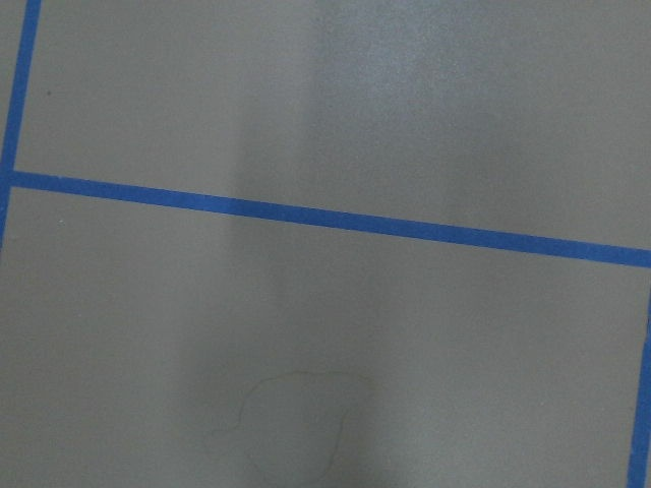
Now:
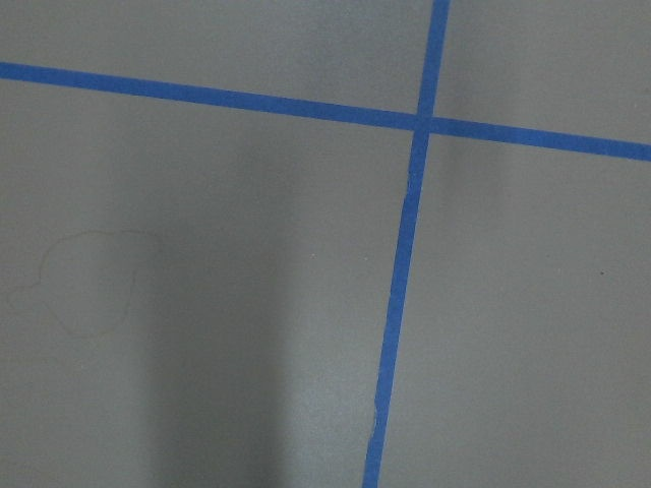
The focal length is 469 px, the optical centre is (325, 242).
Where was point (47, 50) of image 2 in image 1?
[260, 184]
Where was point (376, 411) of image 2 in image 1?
out of view
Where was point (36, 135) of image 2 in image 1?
[244, 270]
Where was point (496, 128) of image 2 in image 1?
out of view
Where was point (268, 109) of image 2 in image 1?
[491, 244]
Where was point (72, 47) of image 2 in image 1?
[286, 181]
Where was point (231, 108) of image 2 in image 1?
[451, 243]
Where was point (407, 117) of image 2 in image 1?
[645, 253]
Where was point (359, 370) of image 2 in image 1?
out of view
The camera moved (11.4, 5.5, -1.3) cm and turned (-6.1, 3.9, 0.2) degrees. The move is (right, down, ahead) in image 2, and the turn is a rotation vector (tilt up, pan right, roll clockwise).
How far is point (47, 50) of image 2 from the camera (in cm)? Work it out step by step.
In image 1: (260, 184)
Lens distortion: small
Corrected for the turn = (260, 184) rotated by (6.1, -3.9, -0.2) degrees = (225, 132)
Parallax in x = 225 - 47 = 178 px
Pixels from centre = 225 - 325 = -100 px
Depth = (focal length × move right - pixels from centre × move ahead) / parallax = (469 × 11.4 - (-100) × (-1.3)) / 178 = (5346.6 - 130) / 178 = 5216.6 / 178 = 29.3 cm
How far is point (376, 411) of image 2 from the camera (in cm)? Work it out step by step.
In image 1: out of view, so can't triangulate
Estimated depth ≈ 31.0 cm
